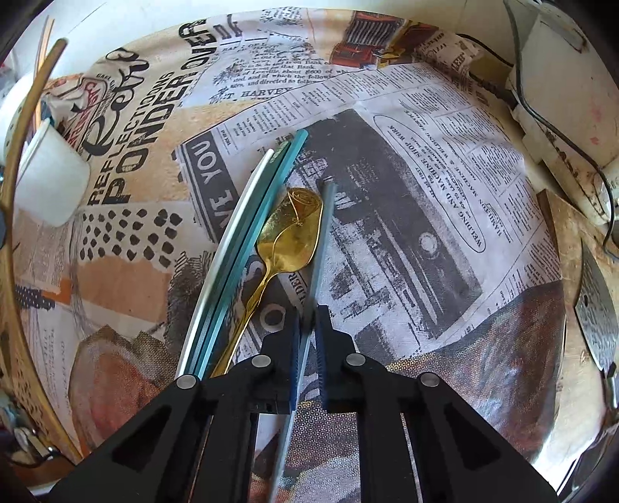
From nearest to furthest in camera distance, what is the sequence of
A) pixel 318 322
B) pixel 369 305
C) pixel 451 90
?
pixel 318 322
pixel 369 305
pixel 451 90

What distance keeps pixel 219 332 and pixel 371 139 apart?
16.6cm

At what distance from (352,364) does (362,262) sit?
0.071 m

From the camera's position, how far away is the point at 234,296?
5.14 inches

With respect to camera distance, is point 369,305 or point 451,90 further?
point 451,90

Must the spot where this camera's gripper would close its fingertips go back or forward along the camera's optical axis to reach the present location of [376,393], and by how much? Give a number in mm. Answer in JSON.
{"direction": "back", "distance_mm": 69}

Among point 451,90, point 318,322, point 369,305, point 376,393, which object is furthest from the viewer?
point 451,90

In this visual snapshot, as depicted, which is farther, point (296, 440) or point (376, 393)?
point (296, 440)

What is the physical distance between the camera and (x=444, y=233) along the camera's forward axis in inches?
5.37

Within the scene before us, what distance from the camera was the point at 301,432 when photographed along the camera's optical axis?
0.108 metres

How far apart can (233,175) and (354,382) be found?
0.145 m

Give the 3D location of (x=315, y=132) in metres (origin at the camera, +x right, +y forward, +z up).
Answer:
(0.010, 0.161, 0.092)

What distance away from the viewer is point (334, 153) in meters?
0.154

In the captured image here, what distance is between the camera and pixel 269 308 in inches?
5.08

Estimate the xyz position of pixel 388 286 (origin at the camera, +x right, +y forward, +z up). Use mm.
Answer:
(49, 129, -18)

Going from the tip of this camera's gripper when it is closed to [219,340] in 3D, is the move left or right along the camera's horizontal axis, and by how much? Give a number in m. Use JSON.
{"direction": "left", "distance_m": 0.049}

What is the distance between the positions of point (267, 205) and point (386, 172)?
0.273 ft

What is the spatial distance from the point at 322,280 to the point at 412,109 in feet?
0.579

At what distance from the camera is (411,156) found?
0.153 meters

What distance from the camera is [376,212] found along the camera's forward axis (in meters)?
0.142

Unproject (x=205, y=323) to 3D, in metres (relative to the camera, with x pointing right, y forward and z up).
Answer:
(-0.055, 0.124, -0.038)

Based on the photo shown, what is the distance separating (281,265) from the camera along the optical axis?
0.132m

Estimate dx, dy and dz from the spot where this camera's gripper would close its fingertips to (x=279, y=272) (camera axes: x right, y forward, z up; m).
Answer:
(-0.014, 0.003, 0.027)

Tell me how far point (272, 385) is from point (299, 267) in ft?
0.236

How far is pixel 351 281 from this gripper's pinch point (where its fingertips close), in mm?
34

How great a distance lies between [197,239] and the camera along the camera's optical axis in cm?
14.3
